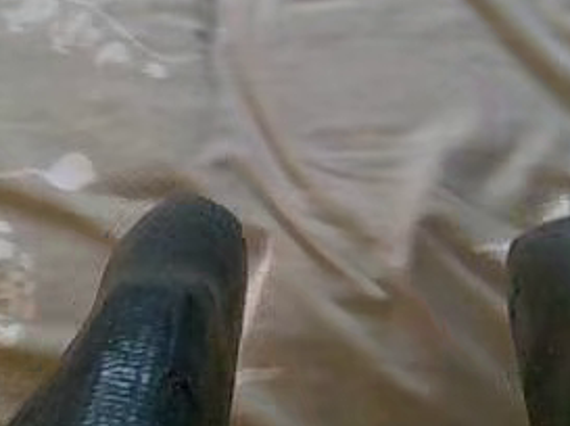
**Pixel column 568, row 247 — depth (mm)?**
88

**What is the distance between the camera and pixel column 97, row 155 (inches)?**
15.0

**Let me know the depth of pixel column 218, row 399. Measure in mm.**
75

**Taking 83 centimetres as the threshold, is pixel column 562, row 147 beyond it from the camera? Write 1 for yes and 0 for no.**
0

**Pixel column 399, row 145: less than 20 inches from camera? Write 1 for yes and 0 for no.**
1

